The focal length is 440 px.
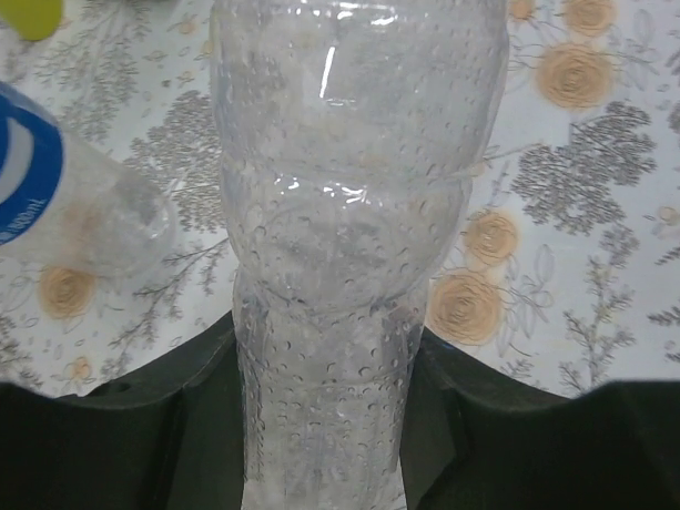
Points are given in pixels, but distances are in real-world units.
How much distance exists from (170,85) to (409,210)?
0.258 meters

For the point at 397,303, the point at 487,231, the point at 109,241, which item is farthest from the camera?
the point at 487,231

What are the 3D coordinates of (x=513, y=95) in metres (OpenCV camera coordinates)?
(0.099, -0.091, 0.252)

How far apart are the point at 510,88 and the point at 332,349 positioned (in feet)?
0.741

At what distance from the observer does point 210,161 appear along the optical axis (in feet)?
0.876

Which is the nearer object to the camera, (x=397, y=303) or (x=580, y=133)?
(x=397, y=303)

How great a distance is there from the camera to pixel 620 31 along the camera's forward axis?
251 mm

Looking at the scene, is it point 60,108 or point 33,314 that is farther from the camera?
point 60,108

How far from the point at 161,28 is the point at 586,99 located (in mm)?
271

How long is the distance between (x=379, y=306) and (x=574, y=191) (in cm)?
19.9

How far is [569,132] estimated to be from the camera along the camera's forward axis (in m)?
0.244

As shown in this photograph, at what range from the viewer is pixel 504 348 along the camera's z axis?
0.227 metres

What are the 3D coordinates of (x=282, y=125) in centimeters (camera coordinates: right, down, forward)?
(-0.9, -2.1, 7.1)

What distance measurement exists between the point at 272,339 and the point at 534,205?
198mm

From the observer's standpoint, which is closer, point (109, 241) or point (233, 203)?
point (233, 203)

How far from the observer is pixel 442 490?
0.079 metres

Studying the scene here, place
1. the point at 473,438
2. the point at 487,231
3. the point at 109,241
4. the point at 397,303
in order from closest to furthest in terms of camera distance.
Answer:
the point at 473,438, the point at 397,303, the point at 109,241, the point at 487,231

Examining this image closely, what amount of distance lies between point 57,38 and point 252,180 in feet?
1.058

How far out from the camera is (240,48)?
2.64 inches

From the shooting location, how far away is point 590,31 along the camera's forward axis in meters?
0.254

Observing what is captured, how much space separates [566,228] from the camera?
0.235 m

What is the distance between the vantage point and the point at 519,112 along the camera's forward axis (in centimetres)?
25.0

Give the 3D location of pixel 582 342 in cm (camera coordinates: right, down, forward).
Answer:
(12.4, 4.4, 22.4)
